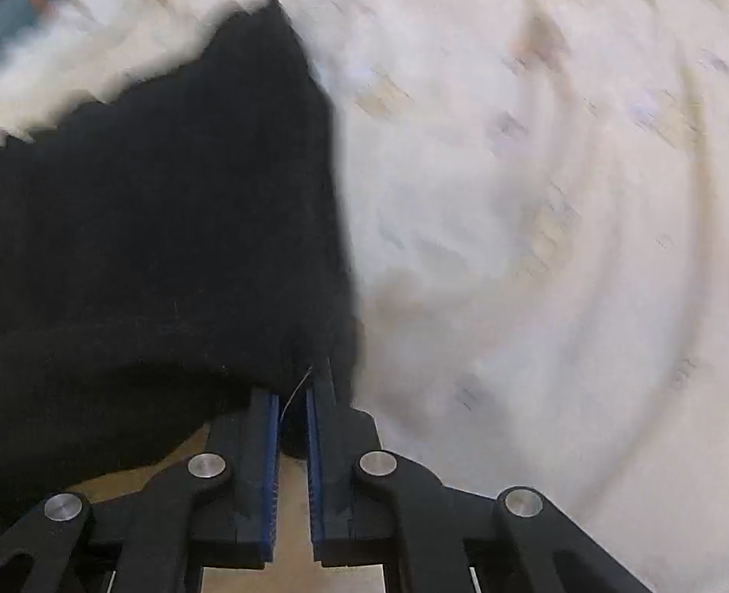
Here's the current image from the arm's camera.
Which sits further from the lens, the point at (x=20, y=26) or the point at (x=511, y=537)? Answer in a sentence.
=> Of the point at (x=511, y=537) and the point at (x=20, y=26), the more distant from the viewpoint is the point at (x=20, y=26).
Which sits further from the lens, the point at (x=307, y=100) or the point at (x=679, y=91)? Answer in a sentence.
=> Of the point at (x=679, y=91) and the point at (x=307, y=100), the more distant from the viewpoint is the point at (x=307, y=100).
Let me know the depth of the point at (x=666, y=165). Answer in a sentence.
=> In camera coordinates, the point at (x=666, y=165) has a depth of 23.2 centimetres.
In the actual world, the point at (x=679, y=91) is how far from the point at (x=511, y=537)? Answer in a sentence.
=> The distance from the point at (x=679, y=91) to the point at (x=511, y=537) is 32.1 centimetres.
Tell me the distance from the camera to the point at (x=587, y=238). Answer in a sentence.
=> Relative to the camera, the point at (x=587, y=238) sits at a depth of 23.1 centimetres.
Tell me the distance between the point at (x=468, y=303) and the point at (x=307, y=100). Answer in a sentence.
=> Between the point at (x=468, y=303) and the point at (x=307, y=100), the distance is 20.4 centimetres.
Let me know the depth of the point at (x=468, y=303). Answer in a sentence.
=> The estimated depth of the point at (x=468, y=303) from the camera is 24.4 centimetres.
